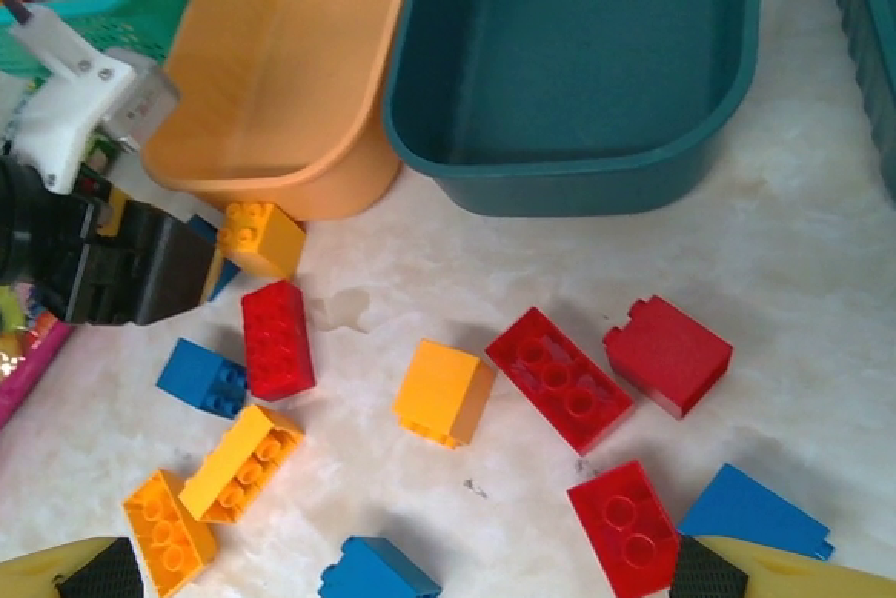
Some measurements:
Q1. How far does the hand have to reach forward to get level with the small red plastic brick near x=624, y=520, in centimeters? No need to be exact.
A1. 12 centimeters or so.

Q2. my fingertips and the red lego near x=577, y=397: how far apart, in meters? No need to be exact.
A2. roughly 0.19 meters

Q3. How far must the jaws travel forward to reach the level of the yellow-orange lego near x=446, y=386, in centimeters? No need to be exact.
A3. The yellow-orange lego near x=446, y=386: 17 centimeters.

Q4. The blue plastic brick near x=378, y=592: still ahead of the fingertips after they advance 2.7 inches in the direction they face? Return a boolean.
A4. true

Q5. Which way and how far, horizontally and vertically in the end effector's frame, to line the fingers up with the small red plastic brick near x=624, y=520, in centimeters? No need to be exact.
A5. Move 9 centimeters right and 10 centimeters down.

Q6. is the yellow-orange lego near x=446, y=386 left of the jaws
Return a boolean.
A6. false

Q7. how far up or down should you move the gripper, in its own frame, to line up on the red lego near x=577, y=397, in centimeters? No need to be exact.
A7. It's 7 centimeters down in the gripper's frame.

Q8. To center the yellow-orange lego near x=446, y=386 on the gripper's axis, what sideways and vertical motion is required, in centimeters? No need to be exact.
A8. You'd move 2 centimeters right and 7 centimeters down.

